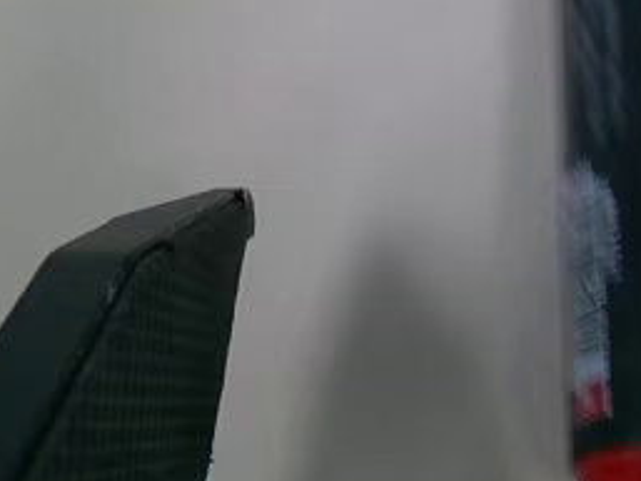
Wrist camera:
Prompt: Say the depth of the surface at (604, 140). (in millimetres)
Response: 116 mm

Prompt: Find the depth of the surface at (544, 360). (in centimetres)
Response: 11.6 cm

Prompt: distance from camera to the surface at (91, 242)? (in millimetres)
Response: 81 mm

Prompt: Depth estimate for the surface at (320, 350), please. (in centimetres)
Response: 11.9 cm

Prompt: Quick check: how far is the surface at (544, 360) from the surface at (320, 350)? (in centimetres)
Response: 2.7 cm

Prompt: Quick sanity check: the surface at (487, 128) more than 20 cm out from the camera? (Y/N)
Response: N

